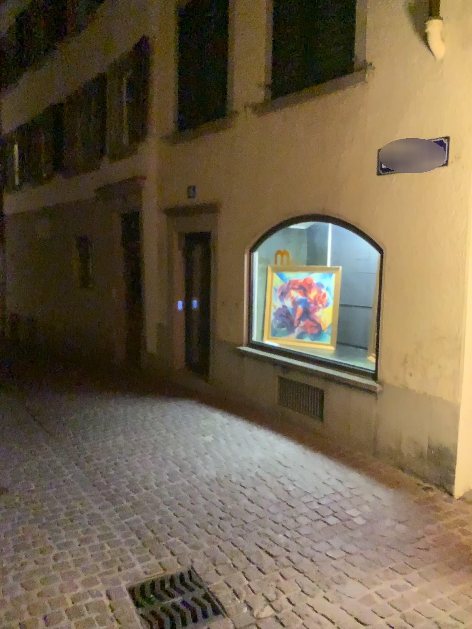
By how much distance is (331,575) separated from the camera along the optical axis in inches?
113

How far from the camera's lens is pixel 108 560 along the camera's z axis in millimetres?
3051

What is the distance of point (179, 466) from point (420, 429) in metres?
1.96

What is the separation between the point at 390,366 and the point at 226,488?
1.67 meters

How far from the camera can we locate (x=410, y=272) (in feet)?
13.6

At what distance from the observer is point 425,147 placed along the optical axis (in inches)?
157

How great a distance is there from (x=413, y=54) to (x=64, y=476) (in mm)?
4286

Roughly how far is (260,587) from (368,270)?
9.64 feet

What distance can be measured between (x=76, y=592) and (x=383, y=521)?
1.93 m

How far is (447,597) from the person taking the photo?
267cm

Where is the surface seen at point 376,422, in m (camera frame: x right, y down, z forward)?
(1.20, 0.98, 4.50)

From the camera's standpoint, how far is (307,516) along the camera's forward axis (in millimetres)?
3531

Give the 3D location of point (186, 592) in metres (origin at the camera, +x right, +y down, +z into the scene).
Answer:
(-0.25, 1.50, 2.78)

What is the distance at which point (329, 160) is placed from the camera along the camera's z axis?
4.83 meters

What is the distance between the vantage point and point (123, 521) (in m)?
3.50

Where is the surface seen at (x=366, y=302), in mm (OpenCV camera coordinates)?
(1207, -49, 4852)

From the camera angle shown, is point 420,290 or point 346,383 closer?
point 420,290

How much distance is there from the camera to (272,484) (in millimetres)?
4031

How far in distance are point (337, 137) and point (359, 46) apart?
759mm
